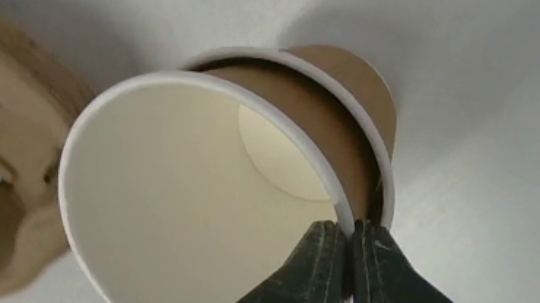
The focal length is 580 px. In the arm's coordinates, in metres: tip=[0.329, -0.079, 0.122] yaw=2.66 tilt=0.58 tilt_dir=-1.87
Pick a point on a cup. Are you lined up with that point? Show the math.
Cup: pixel (200, 169)
Where the gripper would land: (374, 103)
Error right in the image ≈ -0.053 m
Error up in the image ≈ -0.006 m
Image right, in the arm's axes = (cos(yaw), sin(yaw)) = (cos(2.66), sin(2.66)) = (-0.886, 0.463)
Image up, in the arm's axes = (-sin(yaw), cos(yaw)) = (-0.463, -0.886)
Move = error right * image right + error up * image up = -0.053 * (-0.886, 0.463) + (-0.006) * (-0.463, -0.886) = (0.050, -0.019) m
New position = tip + move = (0.329, -0.079) + (0.050, -0.019) = (0.379, -0.098) m
Distance to move = sqrt(0.050^2 + (-0.019)^2) = 0.053 m
Lined up (within 0.02 m)? 0.053 >= 0.02, so no
